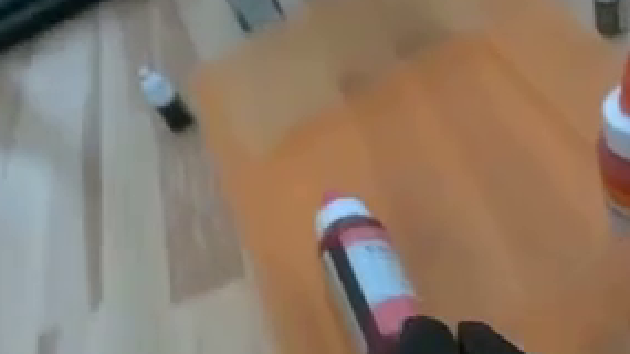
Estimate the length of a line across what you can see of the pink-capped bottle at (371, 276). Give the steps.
True size ≈ 3.4 cm
Edge pixels: (333, 294), (400, 263)
Size in pixels = √((400 - 333)² + (294 - 263)²) = 74 px
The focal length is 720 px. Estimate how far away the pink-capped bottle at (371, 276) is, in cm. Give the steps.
Depth = focal length × true size / size in pixels = 720 × 3.4 / 74 = 33.1 cm
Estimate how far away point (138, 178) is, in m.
0.49
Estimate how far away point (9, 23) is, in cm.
68.0
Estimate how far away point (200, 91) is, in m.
0.42
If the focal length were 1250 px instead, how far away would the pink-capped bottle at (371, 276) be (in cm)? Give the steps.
Depth = focal length × true size / size in pixels = 1250 × 3.4 / 74 = 57.4 cm
